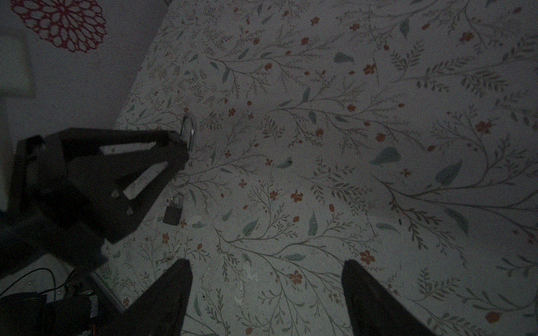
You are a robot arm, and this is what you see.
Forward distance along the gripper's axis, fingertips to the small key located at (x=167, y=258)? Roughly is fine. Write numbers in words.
sixteen centimetres

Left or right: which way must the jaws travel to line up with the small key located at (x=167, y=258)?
left

